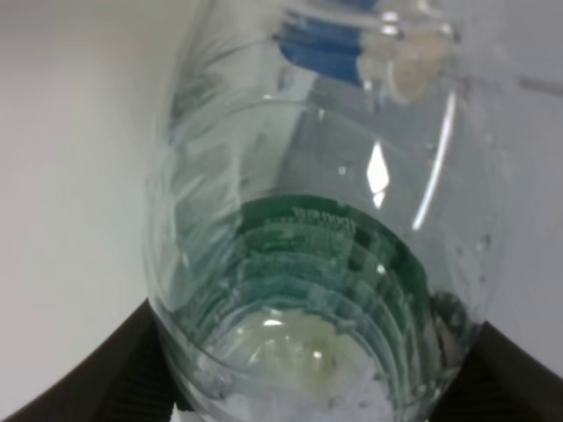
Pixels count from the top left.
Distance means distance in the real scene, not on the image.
est. distance the point at [108, 304] to the point at [144, 319]	15.2 cm
the point at [108, 304] distance to camera	24.5 cm
range to the point at [144, 319]	10.4 cm
estimated depth of the point at [546, 25]	31.6 cm
